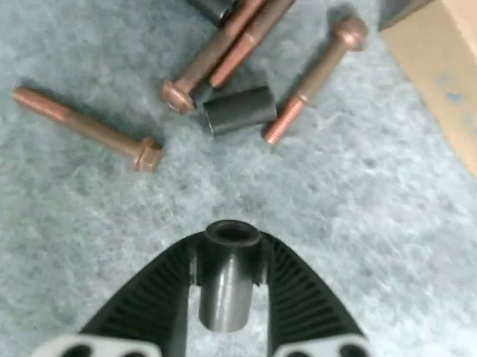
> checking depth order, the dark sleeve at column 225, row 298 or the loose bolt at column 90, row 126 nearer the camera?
The dark sleeve
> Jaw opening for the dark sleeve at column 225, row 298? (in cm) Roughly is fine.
2cm
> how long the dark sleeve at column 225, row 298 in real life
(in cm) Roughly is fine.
4cm
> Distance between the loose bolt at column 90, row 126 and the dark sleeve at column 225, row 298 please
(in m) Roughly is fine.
0.11m
